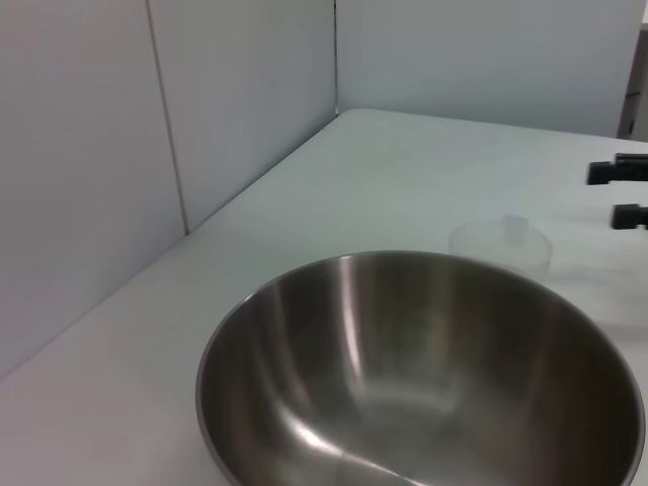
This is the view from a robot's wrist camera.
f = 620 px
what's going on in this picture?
a big shiny metal bowl sits on a white surface by pale wall panels, with a small see-through container behind it and dark gripper tips at the right edge.

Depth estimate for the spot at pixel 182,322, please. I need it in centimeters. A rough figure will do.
50 cm

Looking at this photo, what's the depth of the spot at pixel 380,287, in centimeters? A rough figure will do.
44 cm

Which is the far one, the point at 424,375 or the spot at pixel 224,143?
the spot at pixel 224,143

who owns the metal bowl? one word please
unknown

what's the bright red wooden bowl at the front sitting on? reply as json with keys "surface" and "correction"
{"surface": "a white countertop", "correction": "the bowl is shiny silver metal, not red wood"}

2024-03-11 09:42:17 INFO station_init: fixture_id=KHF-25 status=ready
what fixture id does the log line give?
the fixture id is KHF-25.

